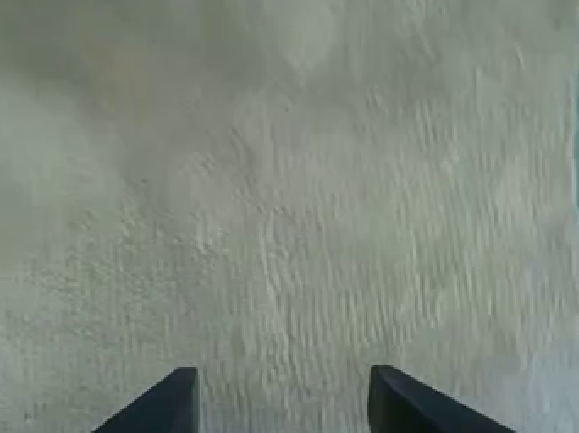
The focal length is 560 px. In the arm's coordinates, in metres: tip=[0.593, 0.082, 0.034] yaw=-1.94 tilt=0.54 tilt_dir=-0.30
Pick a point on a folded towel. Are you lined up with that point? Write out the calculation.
Folded towel: at (278, 279)
Going straight down, the gripper lands at: (283, 391)
Gap right in the picture ≈ -0.001 m
Gap up in the picture ≈ 0.028 m
Picture right, in the arm's axes = (cos(yaw), sin(yaw)) = (cos(-1.94), sin(-1.94)) = (-0.361, -0.933)
Picture up, in the arm's axes = (-sin(yaw), cos(yaw)) = (0.933, -0.361)
Move = gap right × picture right + gap up × picture up = -0.001 × (-0.361, -0.933) + 0.028 × (0.933, -0.361) = (0.026, -0.009) m
New position = tip + move = (0.593, 0.082) + (0.026, -0.009) = (0.619, 0.073) m
Length of the move = √(0.026² + (-0.009)²) = 0.028 m
Lined up (within 0.02 m)? 0.028 ≥ 0.02, so no
